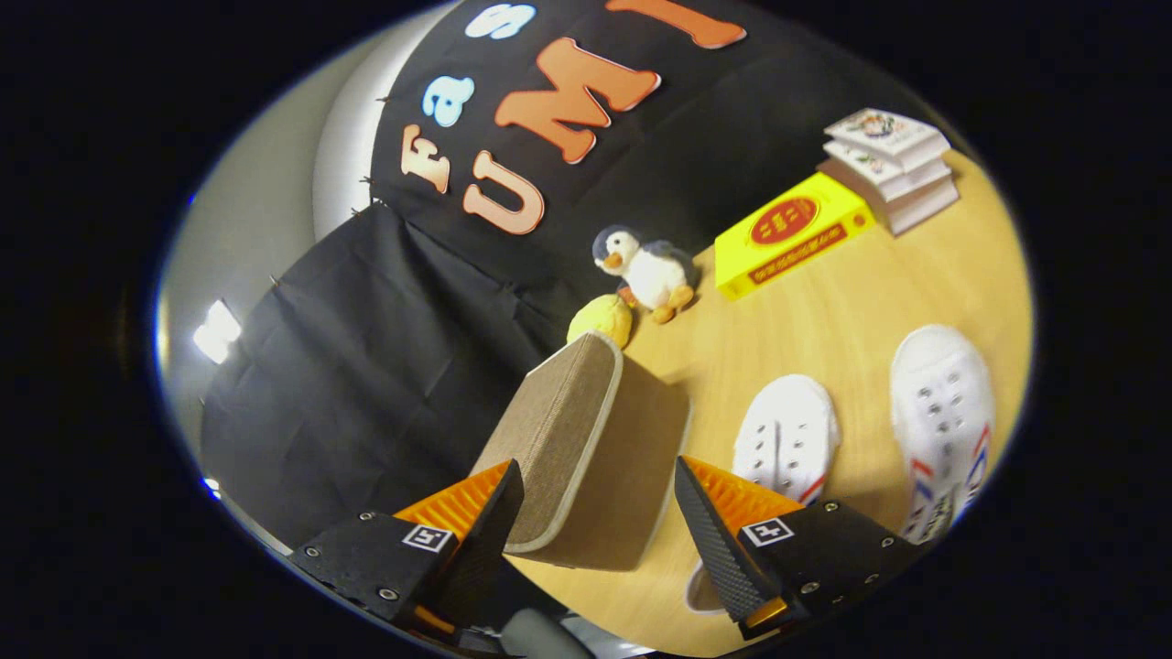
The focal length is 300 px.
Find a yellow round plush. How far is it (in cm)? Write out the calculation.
Position in the image: (602, 318)
Endpoints: (575, 315), (633, 323)
Size in the image = √((633 − 575)² + (323 − 315)²) = 59 px
True size ≈ 12.3 cm
Distance = focal length × true size ÷ size in the image = 300 × 12.3 ÷ 59 = 62.5 cm
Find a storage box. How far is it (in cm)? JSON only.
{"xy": [586, 439], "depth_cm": 24.9}
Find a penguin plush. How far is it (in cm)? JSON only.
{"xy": [645, 266], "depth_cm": 52.3}
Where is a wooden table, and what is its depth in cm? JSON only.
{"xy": [851, 302], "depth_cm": 22.3}
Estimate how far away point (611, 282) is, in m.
0.96
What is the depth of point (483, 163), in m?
0.71
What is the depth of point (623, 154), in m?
0.57
